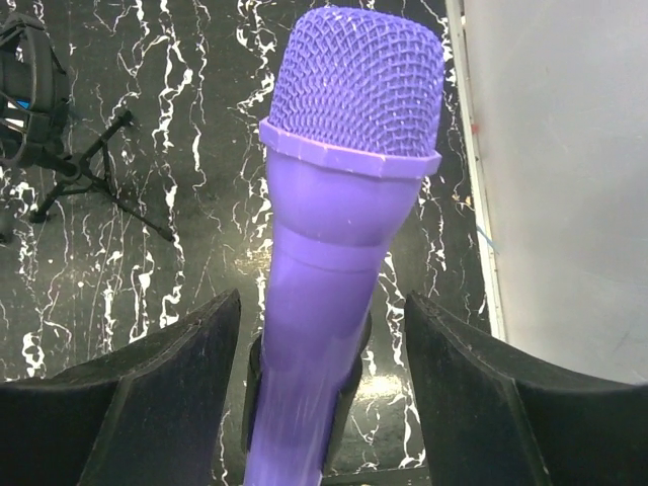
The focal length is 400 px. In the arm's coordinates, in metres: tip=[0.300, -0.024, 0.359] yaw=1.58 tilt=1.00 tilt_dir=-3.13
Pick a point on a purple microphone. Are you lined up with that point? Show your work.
Purple microphone: at (349, 203)
Spot straight below the gripper: (320, 299)
Offset right in the picture ≈ 0.007 m
Offset up in the picture ≈ 0.023 m
Picture right, in the arm's axes = (cos(yaw), sin(yaw)) = (cos(1.58), sin(1.58)) = (-0.009, 1.000)
Picture up, in the arm's axes = (-sin(yaw), cos(yaw)) = (-1.000, -0.009)
Move = offset right * picture right + offset up * picture up = 0.007 * (-0.009, 1.000) + 0.023 * (-1.000, -0.009) = (-0.023, 0.007) m
New position = tip + move = (0.300, -0.024) + (-0.023, 0.007) = (0.277, -0.017) m
Distance to move = sqrt((-0.023)^2 + 0.007^2) = 0.024 m
Lined up (within 0.02 m)? 0.024 >= 0.02, so no
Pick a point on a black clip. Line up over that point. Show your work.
Black clip: at (253, 395)
Spot straight below the gripper: (320, 299)
Offset right in the picture ≈ -0.024 m
Offset up in the picture ≈ -0.035 m
Picture right, in the arm's axes = (cos(yaw), sin(yaw)) = (cos(1.58), sin(1.58)) = (-0.009, 1.000)
Picture up, in the arm's axes = (-sin(yaw), cos(yaw)) = (-1.000, -0.009)
Move = offset right * picture right + offset up * picture up = -0.024 * (-0.009, 1.000) + (-0.035) * (-1.000, -0.009) = (0.035, -0.024) m
New position = tip + move = (0.300, -0.024) + (0.035, -0.024) = (0.335, -0.048) m
Distance to move = sqrt(0.035^2 + (-0.024)^2) = 0.042 m
Lined up to begin with (within 0.02 m)? 0.042 >= 0.02, so no
